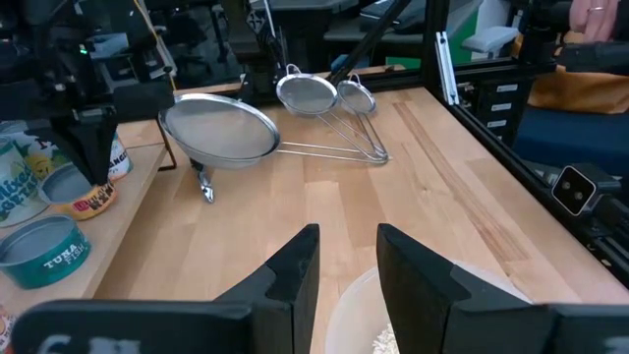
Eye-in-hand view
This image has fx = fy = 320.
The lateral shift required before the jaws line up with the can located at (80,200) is 0.270 m left.
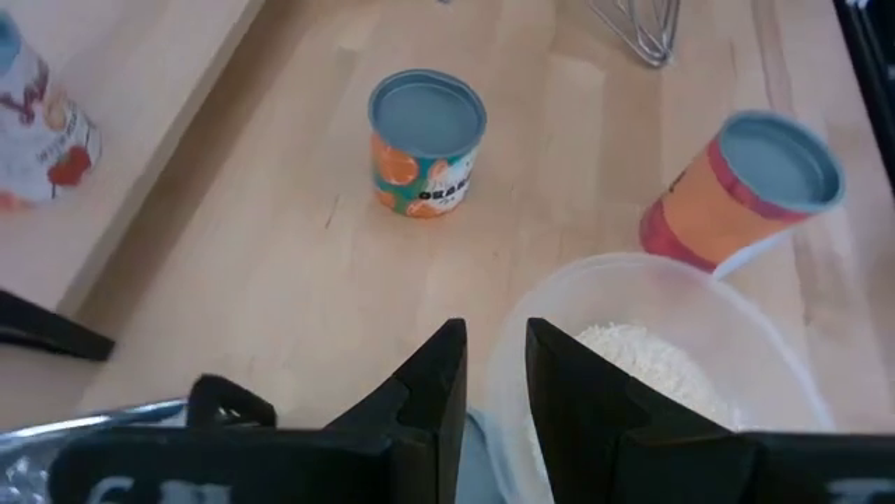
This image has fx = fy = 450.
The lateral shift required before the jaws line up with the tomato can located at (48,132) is 0.179 m left.
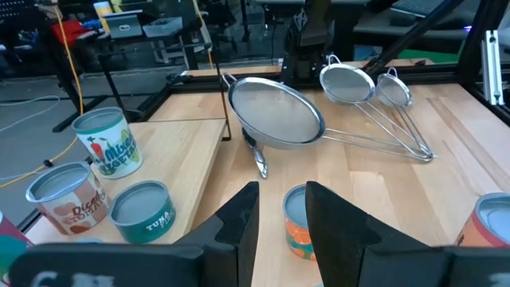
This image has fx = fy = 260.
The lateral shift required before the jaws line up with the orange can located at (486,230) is 0.178 m right.
